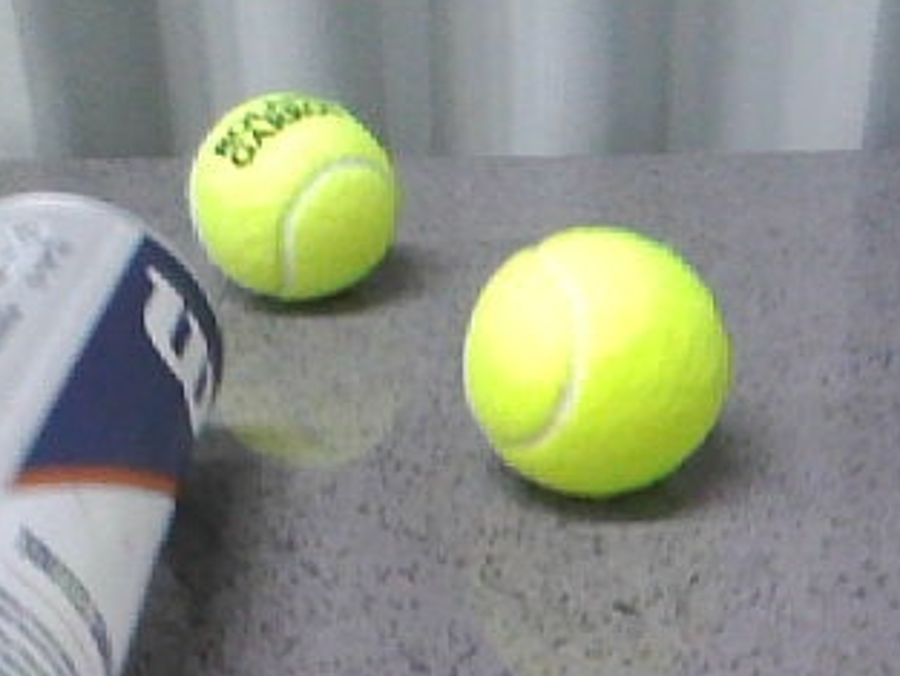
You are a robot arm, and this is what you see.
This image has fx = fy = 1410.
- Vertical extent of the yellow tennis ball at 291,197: 6.3 centimeters.
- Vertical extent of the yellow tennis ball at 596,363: 6.4 centimeters.
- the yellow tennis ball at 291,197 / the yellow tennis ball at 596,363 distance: 15.7 centimeters.
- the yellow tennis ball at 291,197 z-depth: 44.4 centimeters.
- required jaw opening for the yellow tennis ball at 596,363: 6.5 centimeters.
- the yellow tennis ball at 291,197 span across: 6.6 centimeters.
